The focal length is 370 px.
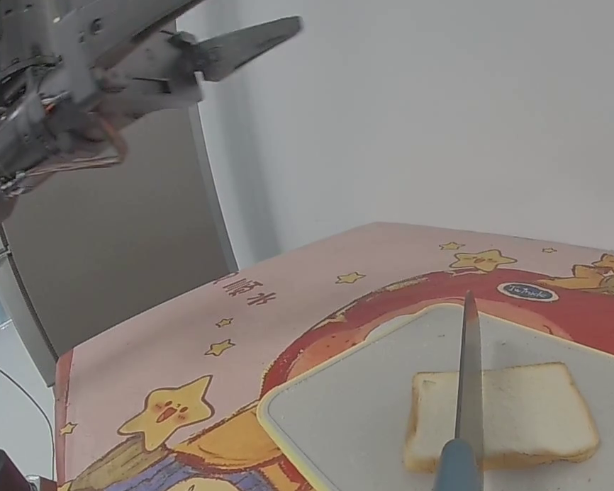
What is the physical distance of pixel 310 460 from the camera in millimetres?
187

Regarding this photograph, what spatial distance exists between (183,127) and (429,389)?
0.89 meters

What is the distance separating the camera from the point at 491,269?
0.39 metres

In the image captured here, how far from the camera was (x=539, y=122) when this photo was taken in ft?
1.39

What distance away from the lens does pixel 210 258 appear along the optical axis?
0.99 m

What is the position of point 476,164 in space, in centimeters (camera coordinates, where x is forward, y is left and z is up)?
(52.7, -24.5, 13.4)

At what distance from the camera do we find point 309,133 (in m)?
0.88

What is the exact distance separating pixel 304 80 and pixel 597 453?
0.88 meters

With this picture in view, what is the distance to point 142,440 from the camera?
0.26m

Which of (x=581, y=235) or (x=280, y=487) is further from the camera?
(x=581, y=235)

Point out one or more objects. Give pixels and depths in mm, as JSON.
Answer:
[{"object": "slice", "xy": [528, 419], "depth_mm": 149}]

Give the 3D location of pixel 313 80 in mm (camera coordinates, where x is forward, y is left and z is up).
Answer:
(815, 2, 356)

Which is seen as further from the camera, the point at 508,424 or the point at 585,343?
the point at 585,343

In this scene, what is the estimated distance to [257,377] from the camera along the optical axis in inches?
11.72

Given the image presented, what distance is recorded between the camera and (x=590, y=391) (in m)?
0.16

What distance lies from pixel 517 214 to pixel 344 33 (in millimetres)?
485

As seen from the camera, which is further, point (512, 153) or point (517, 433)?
point (512, 153)

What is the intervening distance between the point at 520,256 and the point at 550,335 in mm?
203
